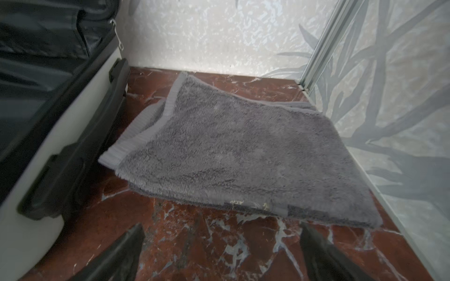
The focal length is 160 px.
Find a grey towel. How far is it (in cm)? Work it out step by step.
Pixel: (218, 149)
Opposite edges: (128, 126), (359, 172)
Apparent size = √((359 - 128)² + (172 - 126)²) = 236 px
Real size ≈ 32.9 cm
Depth = focal length × real size / apparent size = 160 × 32.9 / 236 = 22.3 cm
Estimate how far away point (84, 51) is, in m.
0.265
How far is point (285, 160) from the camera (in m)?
0.218
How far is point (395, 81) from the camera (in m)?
0.278
